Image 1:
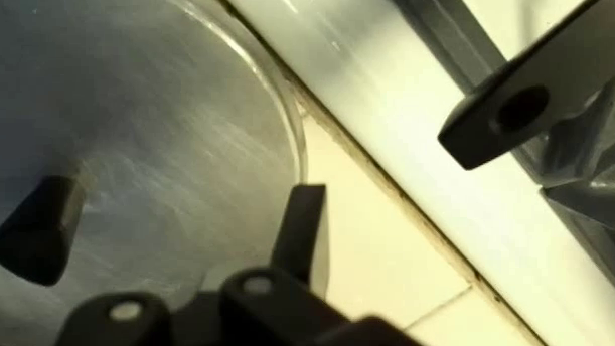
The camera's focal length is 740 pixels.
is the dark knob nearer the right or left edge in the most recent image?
Left.

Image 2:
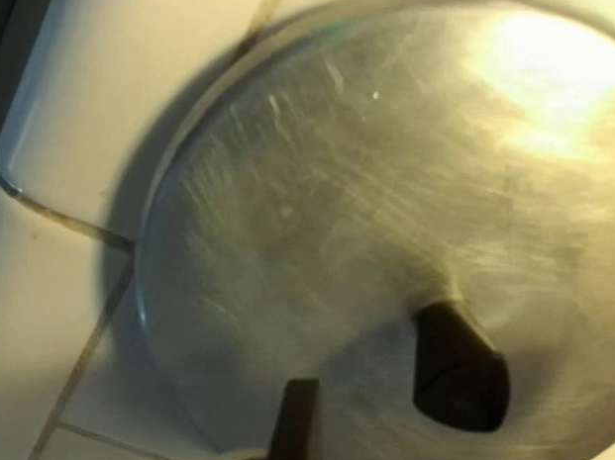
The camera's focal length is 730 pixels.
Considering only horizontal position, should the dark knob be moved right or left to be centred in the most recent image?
Left.

